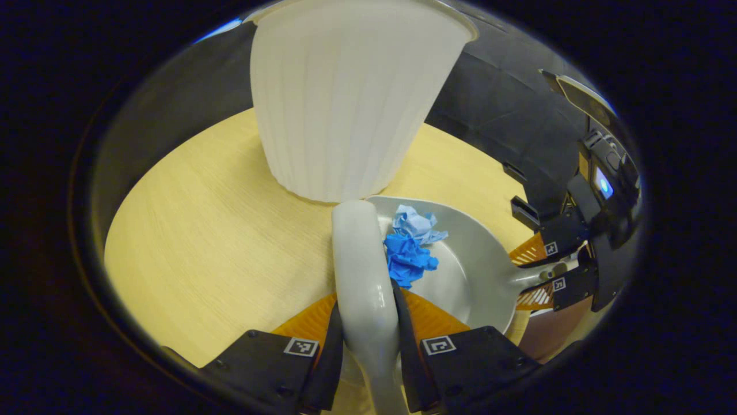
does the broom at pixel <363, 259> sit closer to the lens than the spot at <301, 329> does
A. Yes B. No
B
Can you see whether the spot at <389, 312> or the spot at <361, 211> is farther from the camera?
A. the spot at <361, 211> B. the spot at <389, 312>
A
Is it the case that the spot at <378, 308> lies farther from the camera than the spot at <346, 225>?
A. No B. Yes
A
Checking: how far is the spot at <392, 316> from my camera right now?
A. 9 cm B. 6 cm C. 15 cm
A
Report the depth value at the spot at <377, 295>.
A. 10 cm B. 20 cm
A
